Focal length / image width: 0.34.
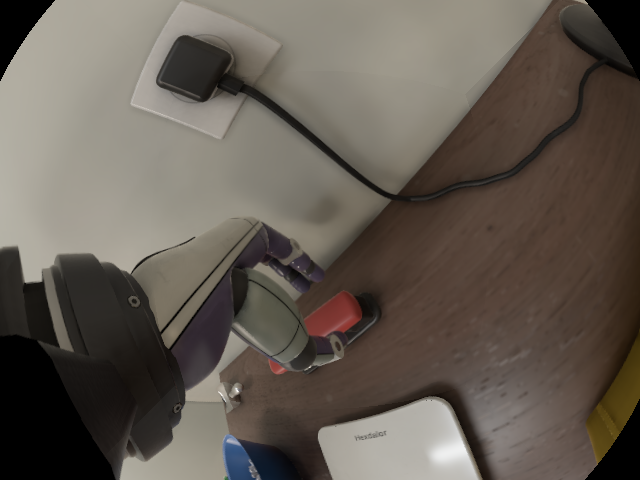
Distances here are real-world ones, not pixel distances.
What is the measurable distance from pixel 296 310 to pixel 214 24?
17.7 centimetres

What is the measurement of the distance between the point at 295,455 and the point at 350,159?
41.3 cm

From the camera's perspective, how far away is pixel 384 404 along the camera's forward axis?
0.161 m

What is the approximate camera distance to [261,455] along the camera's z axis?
0.630 feet

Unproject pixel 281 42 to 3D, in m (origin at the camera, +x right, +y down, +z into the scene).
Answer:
(-0.026, -0.132, 0.099)

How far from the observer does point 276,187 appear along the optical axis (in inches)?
7.15

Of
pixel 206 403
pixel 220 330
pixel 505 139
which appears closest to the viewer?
pixel 220 330

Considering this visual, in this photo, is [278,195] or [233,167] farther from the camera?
[278,195]

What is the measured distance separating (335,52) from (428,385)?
0.272 meters

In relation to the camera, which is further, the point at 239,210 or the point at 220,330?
the point at 239,210

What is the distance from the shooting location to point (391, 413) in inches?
5.37

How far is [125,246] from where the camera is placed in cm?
16.3

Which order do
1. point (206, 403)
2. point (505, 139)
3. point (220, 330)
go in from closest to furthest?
point (220, 330), point (505, 139), point (206, 403)

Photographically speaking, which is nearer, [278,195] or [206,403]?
[278,195]

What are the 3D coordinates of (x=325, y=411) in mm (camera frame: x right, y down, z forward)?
(7, 213, 209)

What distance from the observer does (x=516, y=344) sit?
0.096 metres

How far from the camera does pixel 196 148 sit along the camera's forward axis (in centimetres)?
13.4

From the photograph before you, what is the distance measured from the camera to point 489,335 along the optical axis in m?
0.116

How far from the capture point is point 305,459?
19.7 cm

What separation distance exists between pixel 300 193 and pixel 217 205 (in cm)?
7.6

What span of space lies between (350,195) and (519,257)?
0.546 ft

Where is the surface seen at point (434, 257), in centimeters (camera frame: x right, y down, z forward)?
(10.3, 1.6, 17.4)

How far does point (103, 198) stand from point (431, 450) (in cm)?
35.2
